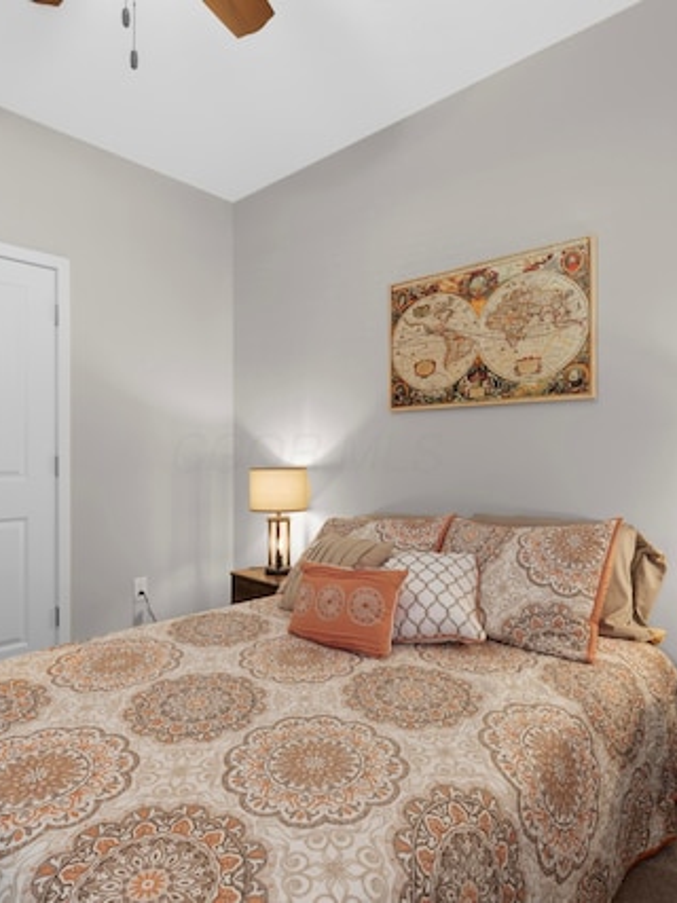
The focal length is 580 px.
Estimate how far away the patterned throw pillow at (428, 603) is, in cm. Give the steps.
Edges: (383, 568), (478, 568)
Actual span ≈ 29.9 cm
Span in the image = 478 − 383 = 95 px
Distance from the camera = focal length × actual span ÷ span in the image = 580 × 29.9 ÷ 95 = 182.5 cm
